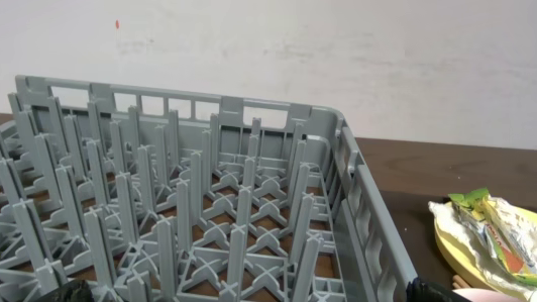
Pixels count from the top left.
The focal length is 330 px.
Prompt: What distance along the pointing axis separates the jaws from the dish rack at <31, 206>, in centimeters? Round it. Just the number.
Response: 14

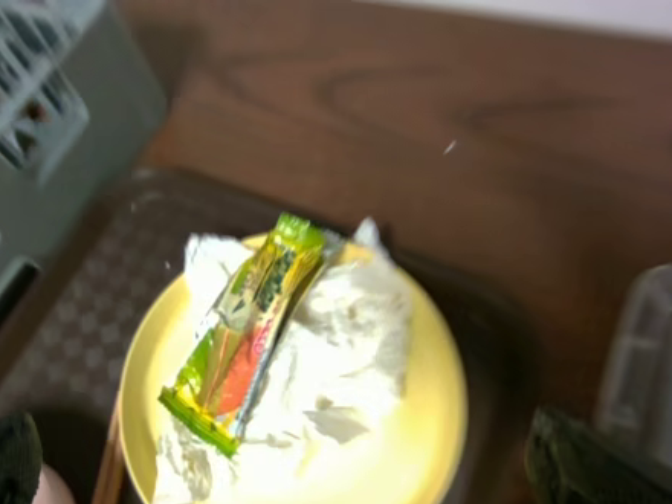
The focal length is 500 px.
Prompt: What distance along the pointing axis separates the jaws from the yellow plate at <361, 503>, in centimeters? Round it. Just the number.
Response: 11

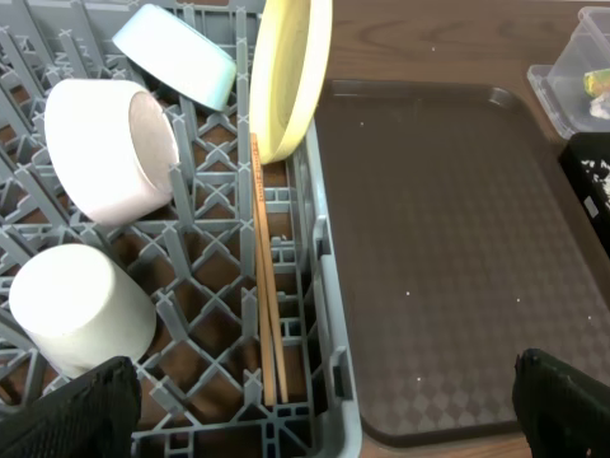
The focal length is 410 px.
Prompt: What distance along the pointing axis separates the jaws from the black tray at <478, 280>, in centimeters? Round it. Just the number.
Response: 27

